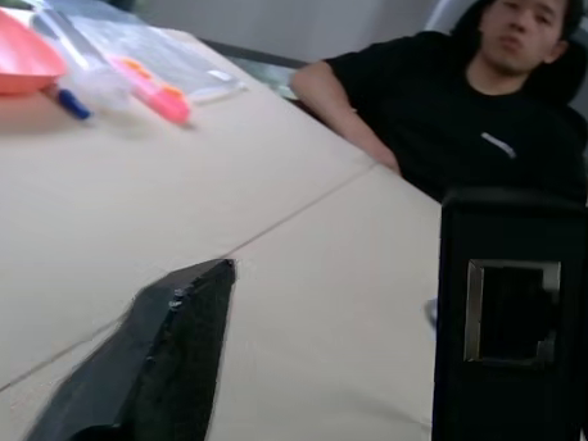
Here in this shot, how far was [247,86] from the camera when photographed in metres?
0.775

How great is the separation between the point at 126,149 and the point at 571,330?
0.433 meters

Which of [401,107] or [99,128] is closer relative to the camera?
[99,128]

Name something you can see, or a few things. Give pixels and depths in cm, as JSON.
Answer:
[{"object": "black shirt", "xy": [493, 110], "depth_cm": 92.8}]

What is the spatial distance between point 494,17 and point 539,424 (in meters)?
1.033

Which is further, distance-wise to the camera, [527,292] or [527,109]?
[527,109]

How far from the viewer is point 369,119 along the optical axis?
3.283ft

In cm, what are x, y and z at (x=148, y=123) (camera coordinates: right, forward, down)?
(-14.1, 51.2, -9.4)

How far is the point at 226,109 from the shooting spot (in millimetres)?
652

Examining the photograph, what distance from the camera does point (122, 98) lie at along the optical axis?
1.606 ft

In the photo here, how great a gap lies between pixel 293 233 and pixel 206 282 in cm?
37.6

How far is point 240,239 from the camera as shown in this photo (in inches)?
16.17

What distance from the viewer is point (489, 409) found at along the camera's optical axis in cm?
7.1

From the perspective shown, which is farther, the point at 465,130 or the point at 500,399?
the point at 465,130

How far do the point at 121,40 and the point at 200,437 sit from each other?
0.630 m

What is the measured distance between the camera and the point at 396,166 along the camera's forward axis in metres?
0.927

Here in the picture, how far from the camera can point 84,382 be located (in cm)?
6.4

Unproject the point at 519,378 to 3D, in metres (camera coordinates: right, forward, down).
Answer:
(0.033, 0.070, 0.023)
